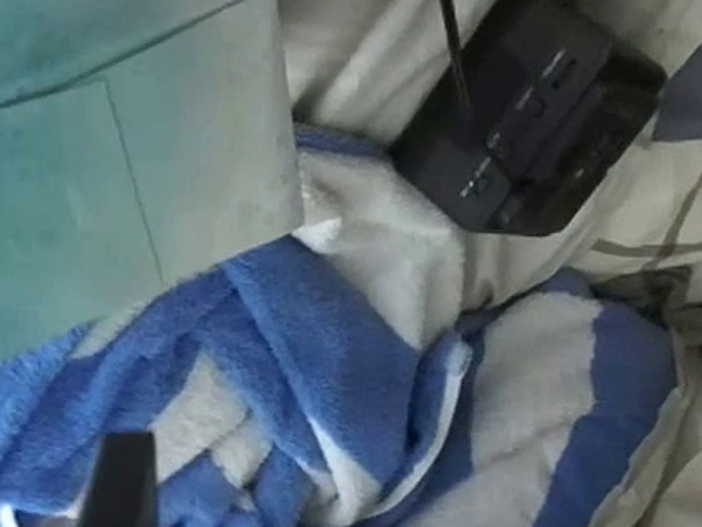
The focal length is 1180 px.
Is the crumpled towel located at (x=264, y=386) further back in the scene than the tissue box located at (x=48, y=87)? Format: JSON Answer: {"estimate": true}
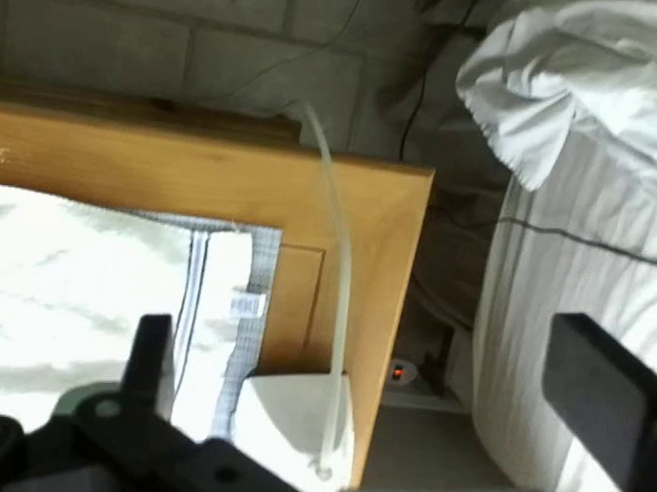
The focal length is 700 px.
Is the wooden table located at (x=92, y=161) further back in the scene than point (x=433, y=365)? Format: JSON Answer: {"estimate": false}
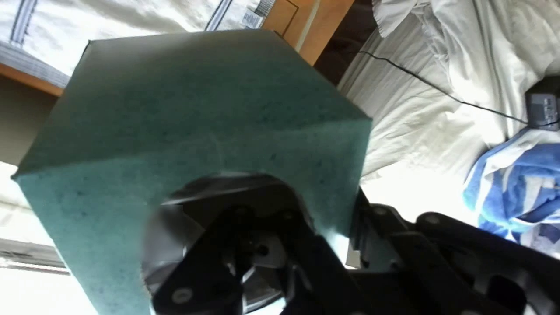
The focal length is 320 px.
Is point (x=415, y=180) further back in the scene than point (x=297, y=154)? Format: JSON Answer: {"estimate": true}
